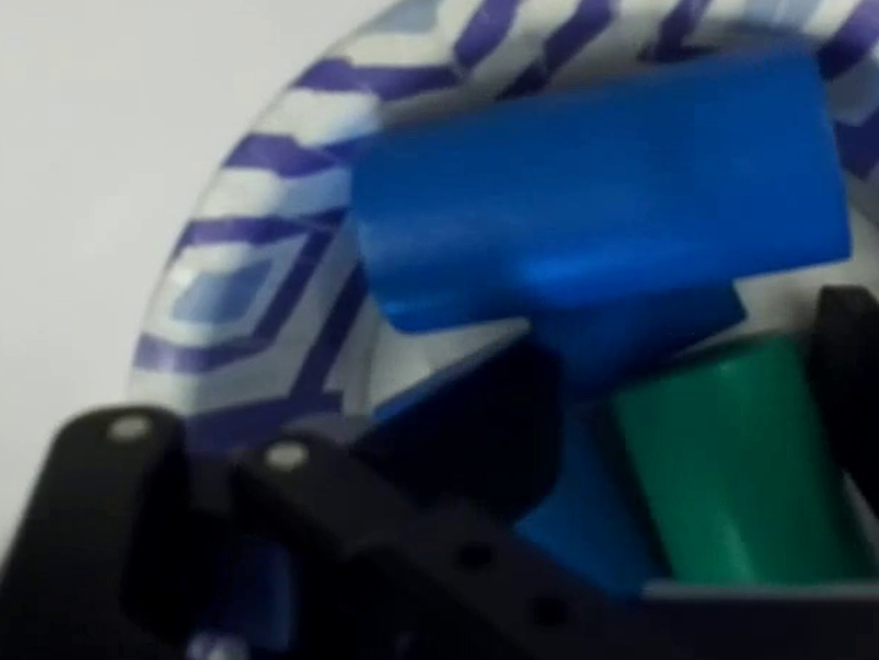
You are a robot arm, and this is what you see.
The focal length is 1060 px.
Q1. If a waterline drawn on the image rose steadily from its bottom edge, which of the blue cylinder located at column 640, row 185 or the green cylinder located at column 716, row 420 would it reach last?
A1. The blue cylinder

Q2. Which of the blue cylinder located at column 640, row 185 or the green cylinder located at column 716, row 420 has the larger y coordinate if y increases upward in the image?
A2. The blue cylinder

